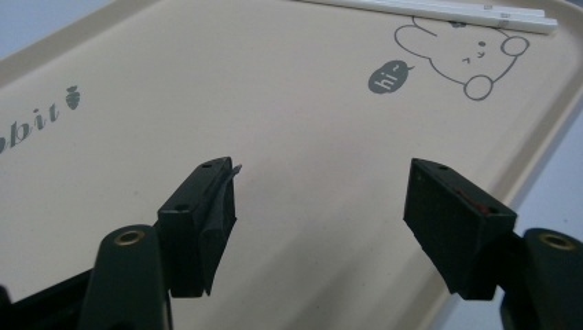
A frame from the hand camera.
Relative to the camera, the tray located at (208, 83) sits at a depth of 18.3 centimeters.
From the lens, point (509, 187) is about 13.8 centimeters away.
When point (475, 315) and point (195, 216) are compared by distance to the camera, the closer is point (195, 216).
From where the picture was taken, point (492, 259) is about 6.9 centimeters away.
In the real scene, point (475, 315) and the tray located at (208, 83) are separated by 17.7 centimeters, point to point.
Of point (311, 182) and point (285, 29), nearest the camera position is point (311, 182).
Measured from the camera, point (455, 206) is 7.5 centimeters away.
